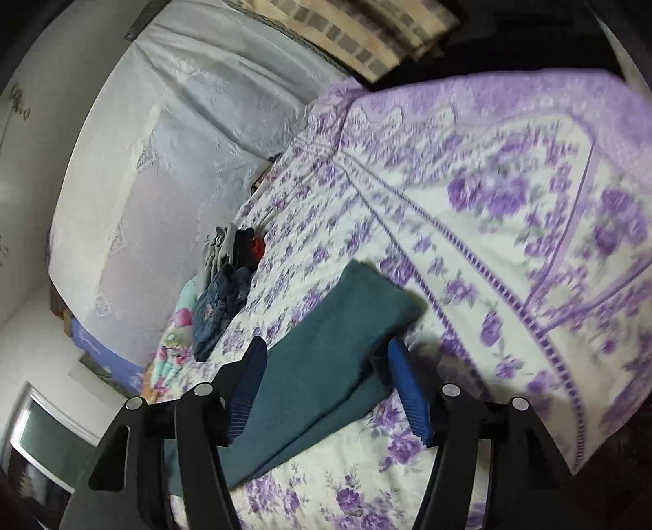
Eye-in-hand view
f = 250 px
[request] Which of the teal pants near column 326, row 359 and the bedcover near column 489, row 253 is at the greater distance from the camera?
[reply] The teal pants.
[request] Which is farther out, the point at column 176, row 244 or the curtain near column 162, row 162?
[reply] The point at column 176, row 244.
[request] Report the depth value at the point at column 343, row 85. Measure in inches.
[reply] 23.7 inches.
[request] The point at column 231, row 293 and the point at column 358, row 162: which one is nearer to the camera?
[reply] The point at column 358, row 162.
[request] Does the point at column 382, row 421 or the point at column 229, row 252 sit farther from the camera?
[reply] The point at column 229, row 252.
[request] Range to the point at column 409, row 462 (inches)?
[reply] 3.6 inches.
